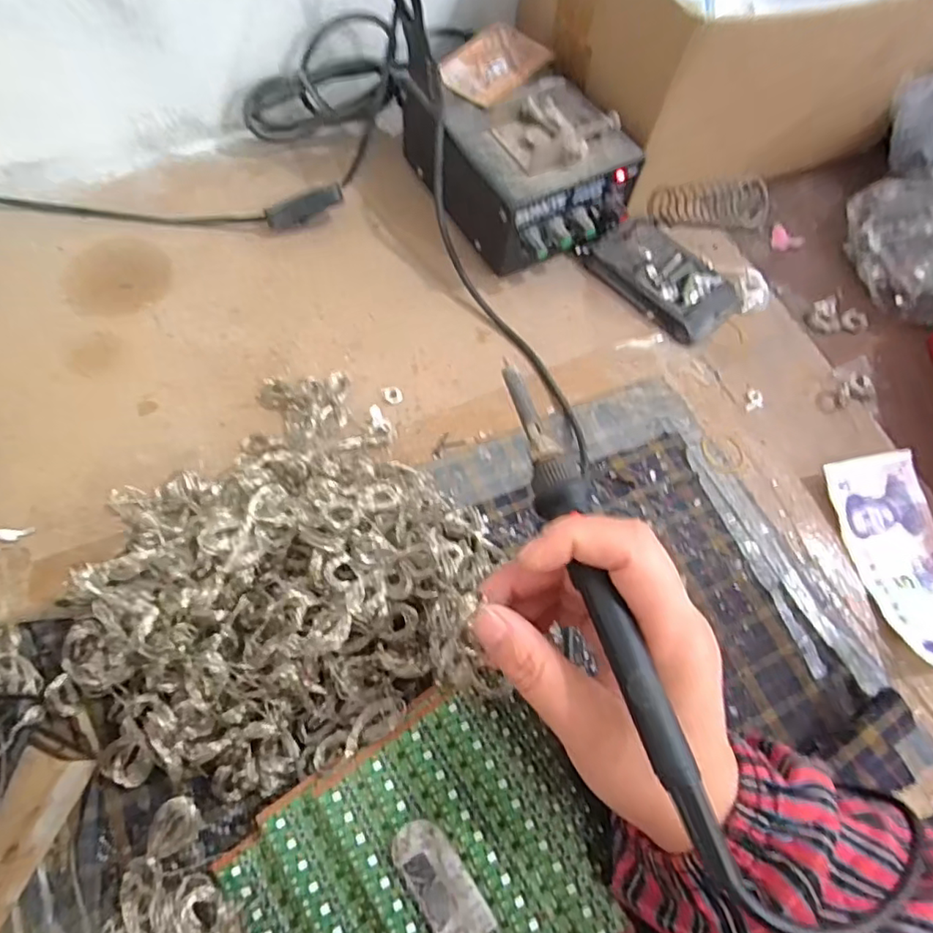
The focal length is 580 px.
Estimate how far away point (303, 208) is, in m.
0.439
